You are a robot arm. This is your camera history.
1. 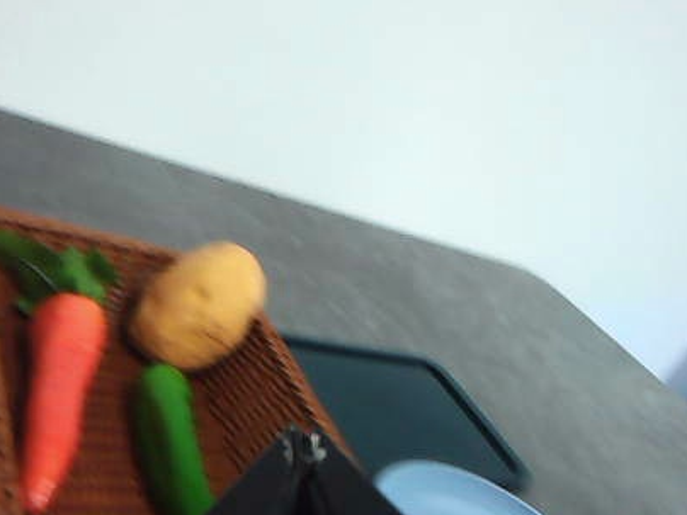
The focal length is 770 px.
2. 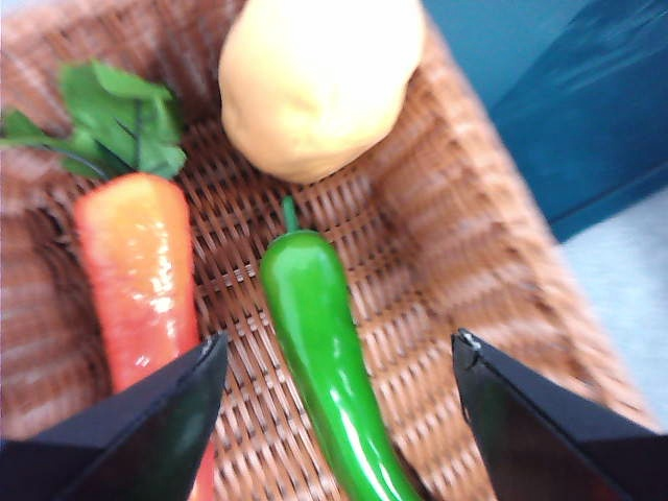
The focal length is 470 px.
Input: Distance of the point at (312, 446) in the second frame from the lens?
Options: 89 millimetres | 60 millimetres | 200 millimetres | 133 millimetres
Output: 200 millimetres
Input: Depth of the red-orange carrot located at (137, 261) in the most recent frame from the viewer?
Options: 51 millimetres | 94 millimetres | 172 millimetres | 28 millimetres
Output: 172 millimetres
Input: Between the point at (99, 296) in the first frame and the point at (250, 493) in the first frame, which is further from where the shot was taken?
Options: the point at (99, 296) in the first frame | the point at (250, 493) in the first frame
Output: the point at (99, 296) in the first frame
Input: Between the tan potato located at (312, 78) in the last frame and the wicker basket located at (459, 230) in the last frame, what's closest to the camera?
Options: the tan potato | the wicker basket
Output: the tan potato
